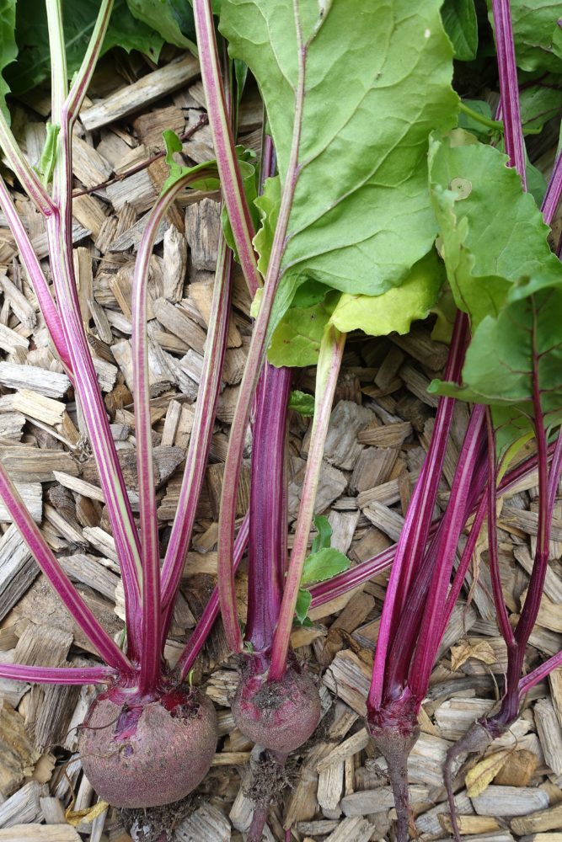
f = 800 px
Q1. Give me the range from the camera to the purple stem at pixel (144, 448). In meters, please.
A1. 0.374 meters

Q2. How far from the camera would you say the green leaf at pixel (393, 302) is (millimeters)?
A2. 356 millimeters

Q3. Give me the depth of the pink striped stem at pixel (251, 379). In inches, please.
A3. 14.0 inches

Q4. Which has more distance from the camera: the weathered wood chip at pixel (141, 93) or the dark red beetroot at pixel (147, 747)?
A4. the weathered wood chip

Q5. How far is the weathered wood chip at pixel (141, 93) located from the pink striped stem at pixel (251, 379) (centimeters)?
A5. 20.8 centimeters

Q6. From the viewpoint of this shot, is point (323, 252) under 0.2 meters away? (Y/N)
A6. N

